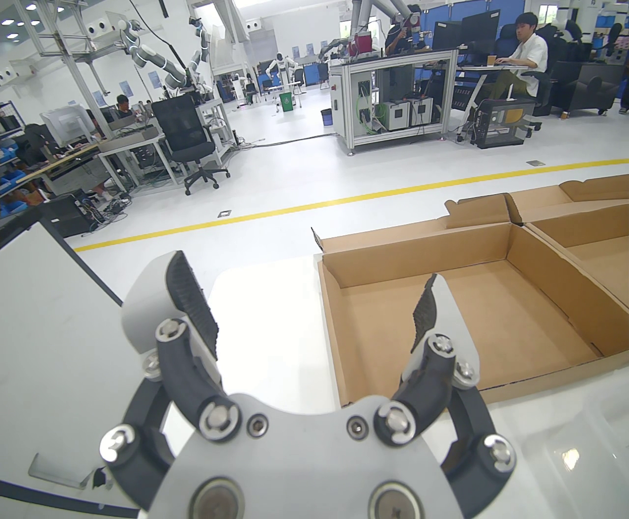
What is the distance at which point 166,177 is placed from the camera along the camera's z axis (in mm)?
3520

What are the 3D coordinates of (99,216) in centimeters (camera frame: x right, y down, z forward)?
(-245.6, -55.6, 266.2)

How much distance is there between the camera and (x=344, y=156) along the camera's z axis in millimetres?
2924

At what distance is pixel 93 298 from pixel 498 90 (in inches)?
147.07

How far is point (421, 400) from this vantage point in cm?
6.5

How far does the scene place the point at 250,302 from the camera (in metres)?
0.42

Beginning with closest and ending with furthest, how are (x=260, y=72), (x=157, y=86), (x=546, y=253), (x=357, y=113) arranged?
(x=546, y=253) → (x=357, y=113) → (x=157, y=86) → (x=260, y=72)

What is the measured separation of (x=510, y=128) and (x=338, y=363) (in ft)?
11.07

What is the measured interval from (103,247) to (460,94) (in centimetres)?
428.6

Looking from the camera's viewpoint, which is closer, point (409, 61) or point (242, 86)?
point (409, 61)

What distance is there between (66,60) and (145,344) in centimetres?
471.5

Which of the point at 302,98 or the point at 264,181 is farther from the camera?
the point at 302,98

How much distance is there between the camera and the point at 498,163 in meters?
2.16

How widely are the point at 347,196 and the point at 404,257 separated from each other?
1901 mm

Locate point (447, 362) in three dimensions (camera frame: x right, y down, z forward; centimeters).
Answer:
(4.6, 3.2, 7.4)

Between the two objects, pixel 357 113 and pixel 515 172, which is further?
pixel 357 113

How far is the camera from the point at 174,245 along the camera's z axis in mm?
2047

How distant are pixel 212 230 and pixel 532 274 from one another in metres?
2.16

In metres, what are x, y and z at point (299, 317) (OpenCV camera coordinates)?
(-0.011, 0.088, 0.385)

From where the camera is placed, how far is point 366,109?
106.88 inches

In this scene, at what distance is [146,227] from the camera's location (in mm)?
2410

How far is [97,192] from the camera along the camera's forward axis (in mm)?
3124

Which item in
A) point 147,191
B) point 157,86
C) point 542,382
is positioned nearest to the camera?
point 542,382
